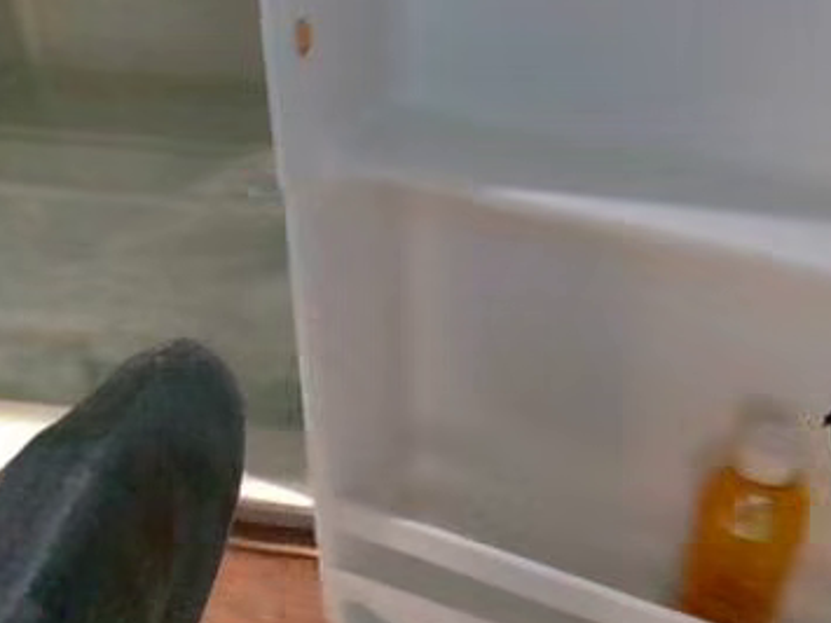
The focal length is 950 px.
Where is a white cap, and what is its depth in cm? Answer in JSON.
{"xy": [771, 455], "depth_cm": 45.1}
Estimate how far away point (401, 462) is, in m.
0.554
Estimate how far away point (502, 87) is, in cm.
41.8
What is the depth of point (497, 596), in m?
0.525
